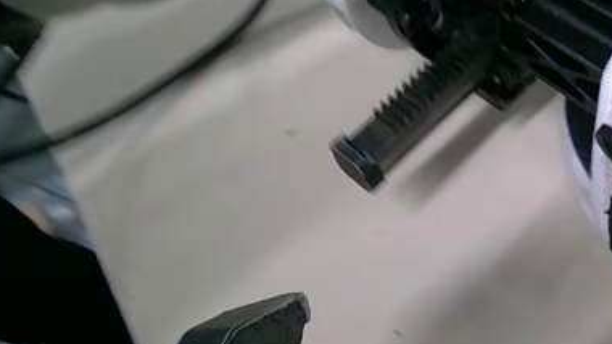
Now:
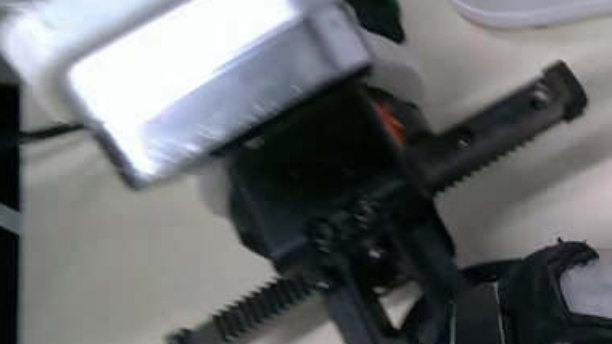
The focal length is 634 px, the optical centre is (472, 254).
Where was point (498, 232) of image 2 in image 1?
hidden
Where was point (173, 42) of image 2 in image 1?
out of view
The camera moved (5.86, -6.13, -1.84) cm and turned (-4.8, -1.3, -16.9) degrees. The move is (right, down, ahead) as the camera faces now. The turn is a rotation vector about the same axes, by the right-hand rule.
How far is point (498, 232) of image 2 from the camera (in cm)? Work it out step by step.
Same point in image 1: hidden, so can't triangulate
Depth ≈ 20.4 cm
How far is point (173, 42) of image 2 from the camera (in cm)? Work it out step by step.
Same point in image 1: out of view, so can't triangulate
Depth ≈ 8.6 cm
